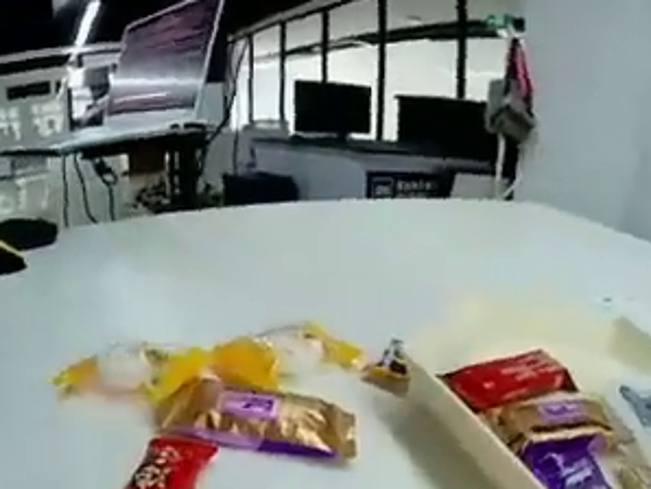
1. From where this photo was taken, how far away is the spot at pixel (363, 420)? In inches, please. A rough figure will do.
Approximately 8 in.
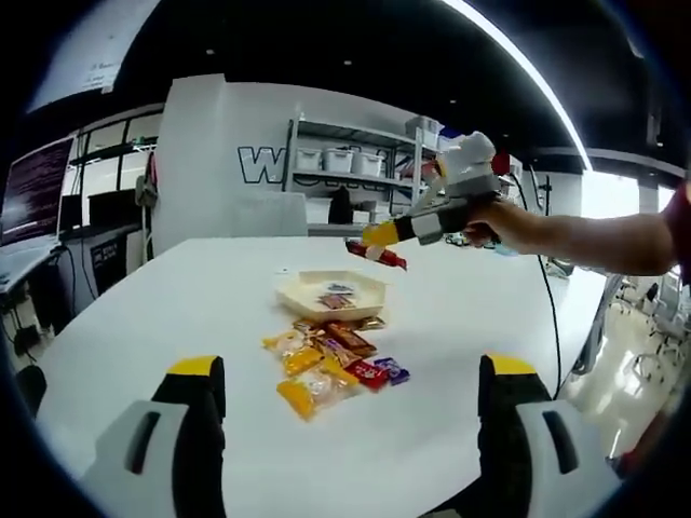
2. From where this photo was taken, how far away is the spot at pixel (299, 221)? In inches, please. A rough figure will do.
Approximately 54 in.
